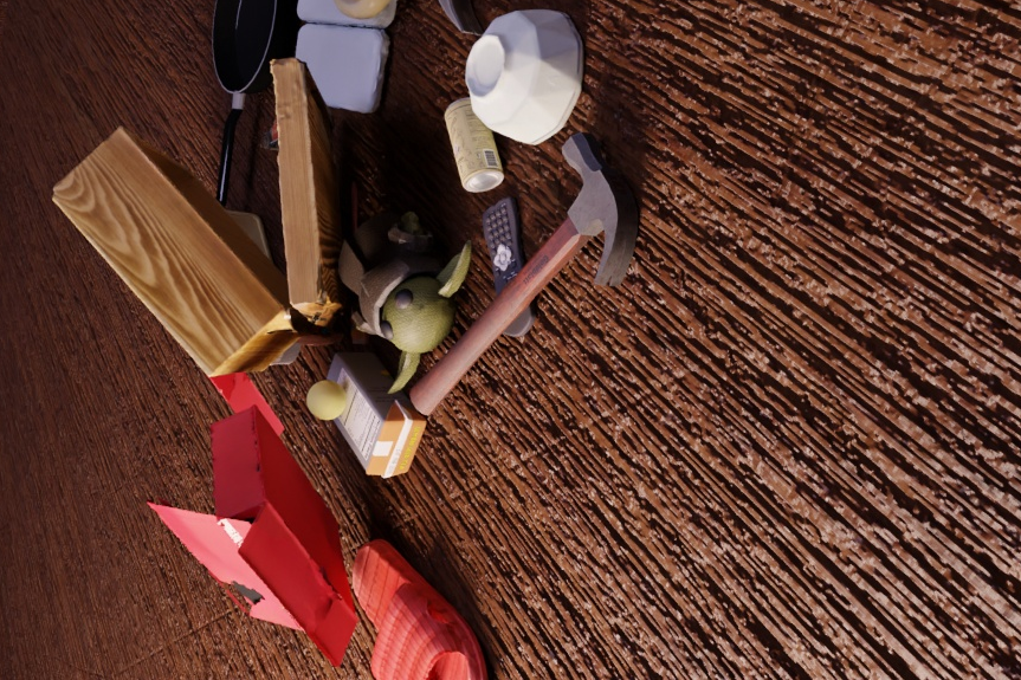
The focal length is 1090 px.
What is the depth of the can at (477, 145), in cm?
98.7
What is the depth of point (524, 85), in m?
0.895
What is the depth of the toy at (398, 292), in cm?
104.8
